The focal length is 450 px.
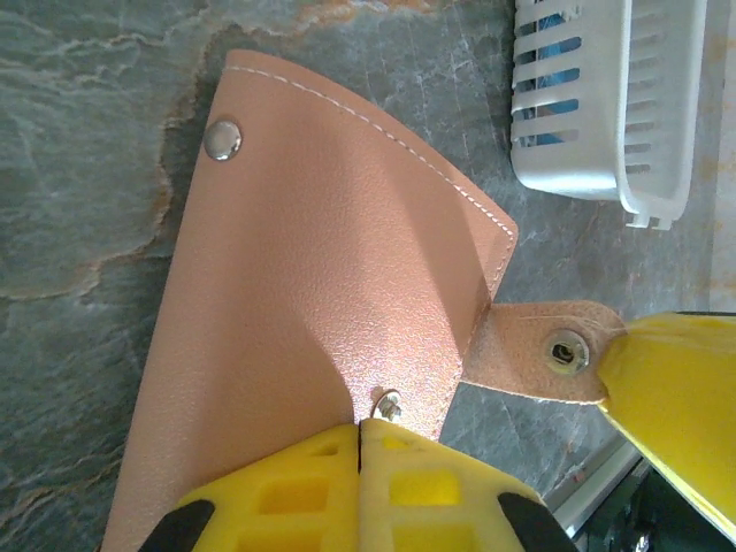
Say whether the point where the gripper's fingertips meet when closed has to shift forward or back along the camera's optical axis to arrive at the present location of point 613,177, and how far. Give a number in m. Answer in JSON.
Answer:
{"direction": "forward", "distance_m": 0.043}

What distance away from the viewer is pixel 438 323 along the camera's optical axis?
0.102 m

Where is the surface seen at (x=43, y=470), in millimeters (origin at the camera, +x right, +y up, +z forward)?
(-51, -31, 72)

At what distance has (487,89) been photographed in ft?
0.511

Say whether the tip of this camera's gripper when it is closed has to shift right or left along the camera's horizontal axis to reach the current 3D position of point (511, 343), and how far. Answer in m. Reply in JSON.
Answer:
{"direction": "right", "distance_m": 0.034}

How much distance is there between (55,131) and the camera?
7.0 centimetres

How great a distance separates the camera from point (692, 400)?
8.1 cm

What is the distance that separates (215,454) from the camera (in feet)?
0.238

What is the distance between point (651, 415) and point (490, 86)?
11.8 cm

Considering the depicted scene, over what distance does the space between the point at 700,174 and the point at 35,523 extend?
546 millimetres

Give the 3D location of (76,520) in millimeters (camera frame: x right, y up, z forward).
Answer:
(-48, -41, 76)

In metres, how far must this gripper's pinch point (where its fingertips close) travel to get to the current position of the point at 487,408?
0.091

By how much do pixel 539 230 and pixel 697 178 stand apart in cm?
34.2

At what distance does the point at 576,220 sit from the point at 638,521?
22.9 cm

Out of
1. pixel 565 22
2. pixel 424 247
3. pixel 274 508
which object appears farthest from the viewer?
pixel 565 22

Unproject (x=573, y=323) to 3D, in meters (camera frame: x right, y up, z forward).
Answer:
(0.045, -0.010, 0.096)

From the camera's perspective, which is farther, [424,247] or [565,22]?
[565,22]

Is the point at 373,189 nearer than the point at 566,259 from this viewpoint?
Yes

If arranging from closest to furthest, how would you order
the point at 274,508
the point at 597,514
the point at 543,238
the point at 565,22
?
the point at 274,508 → the point at 565,22 → the point at 543,238 → the point at 597,514

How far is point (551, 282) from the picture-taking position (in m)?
0.203

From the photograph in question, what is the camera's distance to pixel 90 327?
0.246 ft

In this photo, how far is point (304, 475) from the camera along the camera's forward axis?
0.231ft

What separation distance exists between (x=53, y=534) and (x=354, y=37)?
119 millimetres

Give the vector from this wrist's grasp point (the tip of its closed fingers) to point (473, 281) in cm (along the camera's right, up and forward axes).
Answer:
(2.5, 3.4, 1.4)

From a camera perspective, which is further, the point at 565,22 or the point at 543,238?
the point at 543,238

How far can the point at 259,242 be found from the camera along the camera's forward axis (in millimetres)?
73
